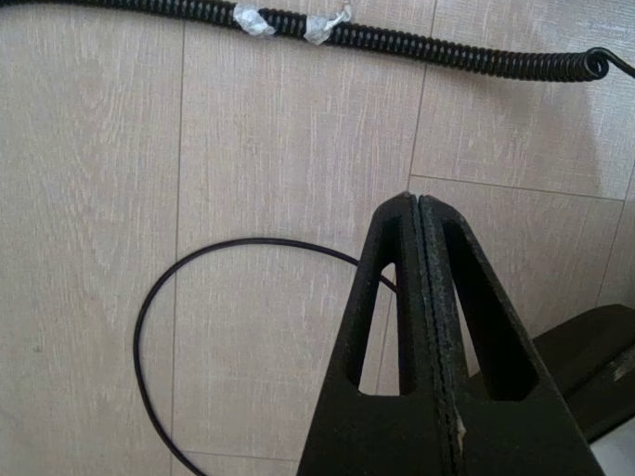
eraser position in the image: No eraser in this image
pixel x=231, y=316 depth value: 0.47 m
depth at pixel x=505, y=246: 0.44 m
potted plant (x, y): Not in this picture
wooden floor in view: Yes
